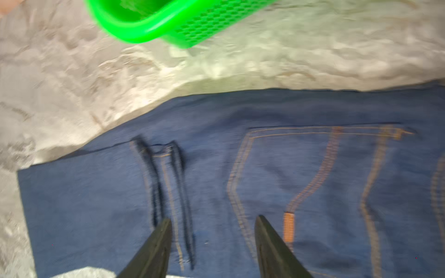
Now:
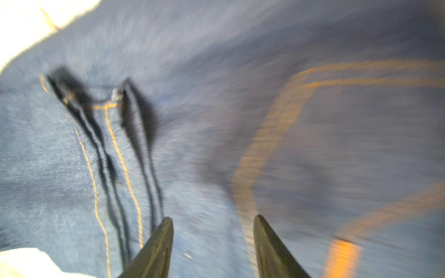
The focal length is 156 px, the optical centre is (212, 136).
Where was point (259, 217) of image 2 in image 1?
on the gripper
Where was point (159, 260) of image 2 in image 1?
on the gripper
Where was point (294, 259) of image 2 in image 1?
on the gripper
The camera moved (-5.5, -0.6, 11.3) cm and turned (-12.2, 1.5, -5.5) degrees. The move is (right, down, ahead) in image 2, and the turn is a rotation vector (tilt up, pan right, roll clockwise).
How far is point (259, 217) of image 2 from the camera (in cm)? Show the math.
In image 1: it moves with the camera, so can't triangulate
Estimated depth ≈ 8.9 cm
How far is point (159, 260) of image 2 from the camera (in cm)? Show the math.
In image 1: it moves with the camera, so can't triangulate
Estimated depth ≈ 7.1 cm
